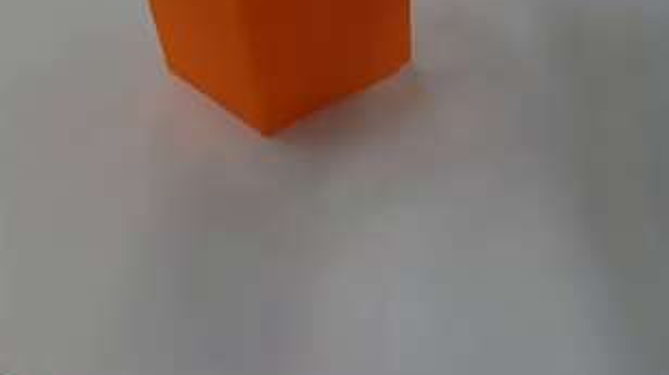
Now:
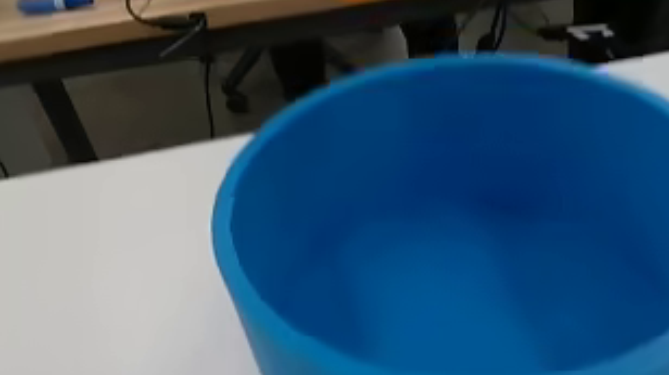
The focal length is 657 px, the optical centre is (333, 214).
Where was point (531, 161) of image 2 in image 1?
out of view
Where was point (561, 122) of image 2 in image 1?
out of view
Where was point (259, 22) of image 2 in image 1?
out of view
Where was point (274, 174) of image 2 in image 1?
out of view
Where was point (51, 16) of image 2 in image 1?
out of view
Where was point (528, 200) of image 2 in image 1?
out of view
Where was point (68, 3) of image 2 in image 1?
out of view
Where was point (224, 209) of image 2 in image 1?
out of view
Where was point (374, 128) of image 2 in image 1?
out of view
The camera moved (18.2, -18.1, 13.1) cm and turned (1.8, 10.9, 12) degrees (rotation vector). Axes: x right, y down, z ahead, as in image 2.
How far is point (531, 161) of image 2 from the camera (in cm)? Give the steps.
In image 1: out of view, so can't triangulate
Depth by eye ≈ 29.1 cm
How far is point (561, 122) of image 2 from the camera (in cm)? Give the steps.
In image 1: out of view, so can't triangulate
Depth by eye ≈ 27.1 cm
